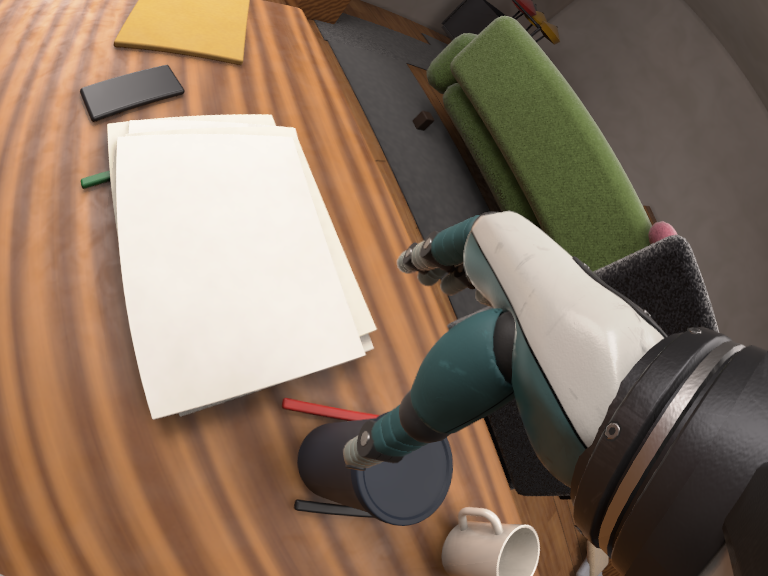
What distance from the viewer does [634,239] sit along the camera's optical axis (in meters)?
1.220

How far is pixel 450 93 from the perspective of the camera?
73.80 inches

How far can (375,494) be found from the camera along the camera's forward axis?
0.227 m

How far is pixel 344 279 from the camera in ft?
1.353

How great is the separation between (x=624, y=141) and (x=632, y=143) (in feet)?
0.341

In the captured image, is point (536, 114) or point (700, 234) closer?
point (536, 114)

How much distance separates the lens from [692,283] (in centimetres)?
40.7

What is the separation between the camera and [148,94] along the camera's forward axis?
34.8 cm

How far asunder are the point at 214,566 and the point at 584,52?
5.175m

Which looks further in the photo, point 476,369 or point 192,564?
point 192,564

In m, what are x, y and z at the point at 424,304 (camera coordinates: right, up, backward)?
(0.058, -0.024, -0.507)

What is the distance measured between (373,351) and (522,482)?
579 millimetres

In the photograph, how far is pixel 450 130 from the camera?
7.906 ft

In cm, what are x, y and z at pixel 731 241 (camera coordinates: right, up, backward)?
(378.1, 50.6, -255.8)

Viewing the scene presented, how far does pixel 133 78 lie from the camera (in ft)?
1.115

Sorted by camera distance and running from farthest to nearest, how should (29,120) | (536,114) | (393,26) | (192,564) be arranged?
(393,26), (536,114), (29,120), (192,564)

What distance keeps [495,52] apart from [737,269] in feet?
11.853

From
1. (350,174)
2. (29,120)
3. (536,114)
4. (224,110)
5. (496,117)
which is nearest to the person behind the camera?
(29,120)

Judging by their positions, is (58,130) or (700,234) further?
(700,234)

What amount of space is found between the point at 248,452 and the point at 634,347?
13.11 inches

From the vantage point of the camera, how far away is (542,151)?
144.9 centimetres

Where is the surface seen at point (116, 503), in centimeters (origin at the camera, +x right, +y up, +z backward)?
(-23.3, -18.7, -20.9)

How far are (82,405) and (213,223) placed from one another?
22.2cm
